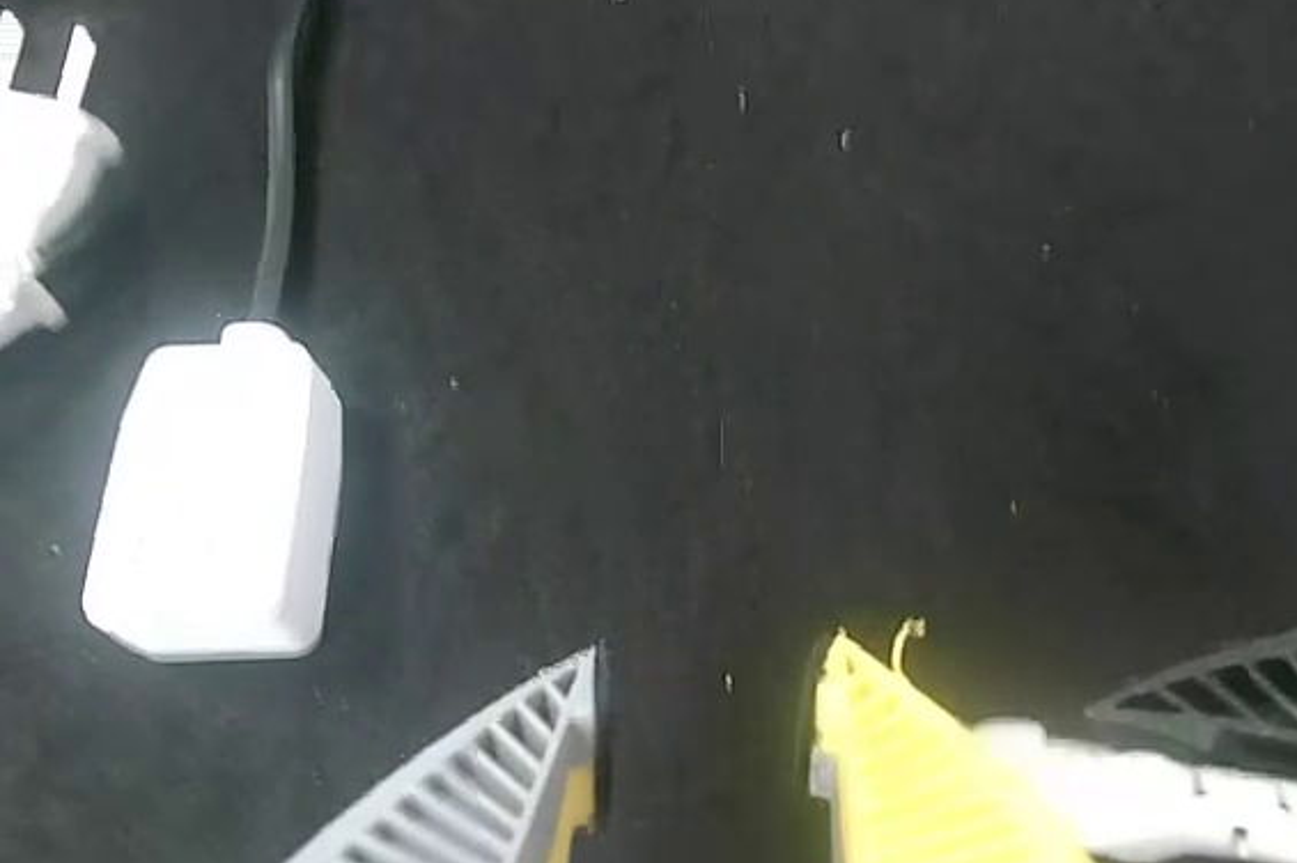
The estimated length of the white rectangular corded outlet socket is 2.1 in.
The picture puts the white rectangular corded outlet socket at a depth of 6.0 in.
